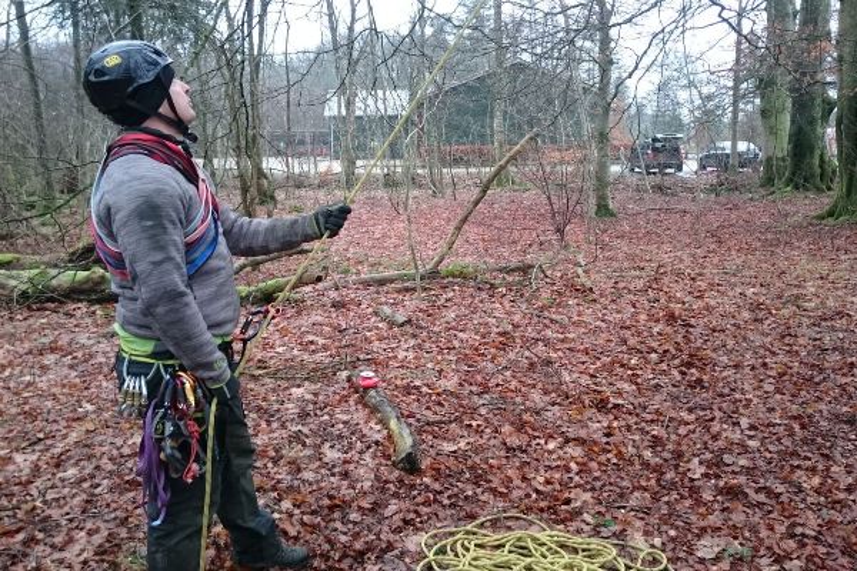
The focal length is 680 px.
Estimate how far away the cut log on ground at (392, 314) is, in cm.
700.0
